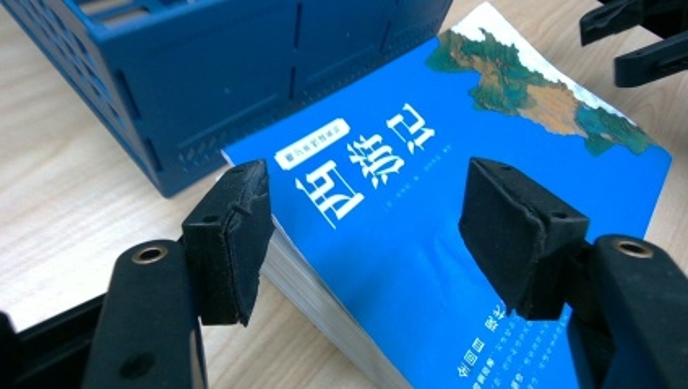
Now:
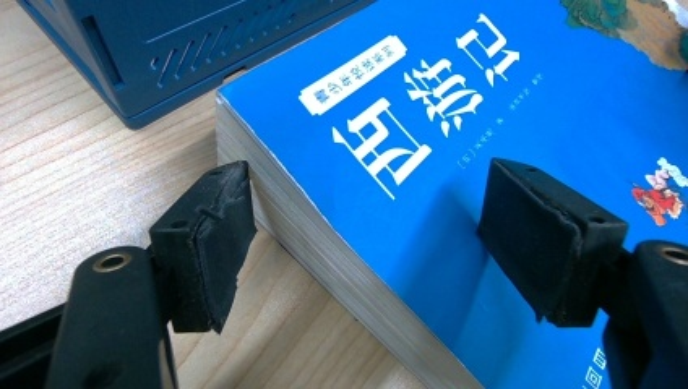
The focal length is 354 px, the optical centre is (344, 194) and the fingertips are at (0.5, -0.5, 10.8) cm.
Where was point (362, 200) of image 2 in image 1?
[314, 228]
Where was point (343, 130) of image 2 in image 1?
[303, 181]
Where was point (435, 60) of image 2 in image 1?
[370, 135]
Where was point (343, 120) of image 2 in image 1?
[303, 174]
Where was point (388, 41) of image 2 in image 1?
[337, 122]
